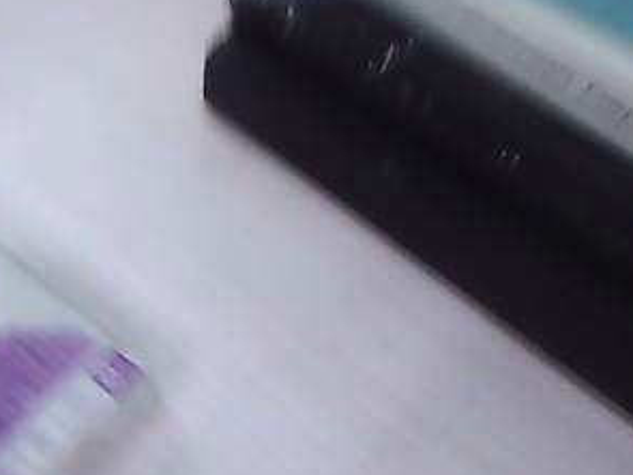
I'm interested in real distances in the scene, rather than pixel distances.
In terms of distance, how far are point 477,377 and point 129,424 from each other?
0.320 feet

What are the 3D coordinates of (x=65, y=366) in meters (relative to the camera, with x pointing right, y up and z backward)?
(-0.065, -0.033, -0.247)

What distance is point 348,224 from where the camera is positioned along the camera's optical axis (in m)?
0.300

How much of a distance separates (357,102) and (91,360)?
0.343 ft

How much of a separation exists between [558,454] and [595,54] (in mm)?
103

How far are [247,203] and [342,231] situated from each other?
31 mm

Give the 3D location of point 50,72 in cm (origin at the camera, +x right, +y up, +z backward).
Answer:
(-9.0, 5.6, -33.3)

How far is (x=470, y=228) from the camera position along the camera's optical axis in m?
0.270

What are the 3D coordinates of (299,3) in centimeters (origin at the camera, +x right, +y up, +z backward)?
(-0.5, 6.6, -28.7)

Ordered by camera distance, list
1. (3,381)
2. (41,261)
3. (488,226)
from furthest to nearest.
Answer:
(41,261) > (488,226) > (3,381)

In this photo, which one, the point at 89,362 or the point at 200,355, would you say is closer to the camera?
the point at 89,362

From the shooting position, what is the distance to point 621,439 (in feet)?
0.865

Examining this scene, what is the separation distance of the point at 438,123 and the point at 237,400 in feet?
0.306

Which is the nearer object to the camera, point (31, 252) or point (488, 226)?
point (488, 226)

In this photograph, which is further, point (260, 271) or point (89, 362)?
point (260, 271)

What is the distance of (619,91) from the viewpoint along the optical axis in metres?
0.248

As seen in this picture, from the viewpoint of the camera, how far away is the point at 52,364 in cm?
24.7

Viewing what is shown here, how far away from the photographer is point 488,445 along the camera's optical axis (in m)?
0.261

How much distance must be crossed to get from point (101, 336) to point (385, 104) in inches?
3.96

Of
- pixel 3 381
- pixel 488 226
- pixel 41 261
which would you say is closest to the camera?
pixel 3 381

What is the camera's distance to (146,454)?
0.843 feet

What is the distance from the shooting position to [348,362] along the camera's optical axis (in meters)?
0.274

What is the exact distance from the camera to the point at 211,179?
30.9 centimetres
